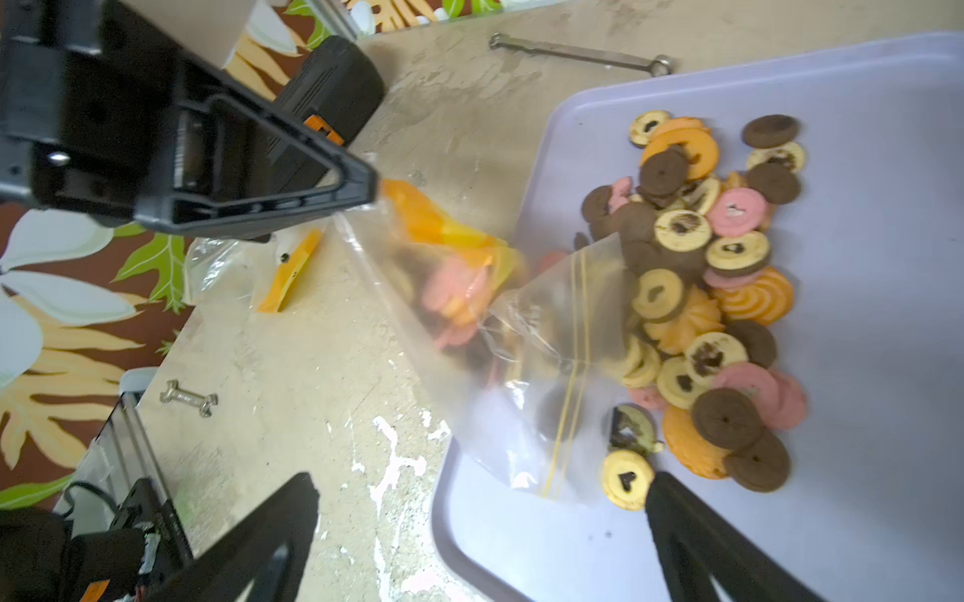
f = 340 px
<question>which direction should the robot hand go, and how much, to face the tray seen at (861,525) straight on
Give it in centimeters. Just the number. Count left and up as positive.</question>
<answer>(-17, -7)</answer>
<question>Would you say the long wrench seen at (657,67) is left or right of the gripper?</question>
<answer>right</answer>
<question>Forward gap along the gripper's axis between gripper tips and the long wrench seen at (657,67), in centimeters? Just the number.</question>
<answer>28</answer>
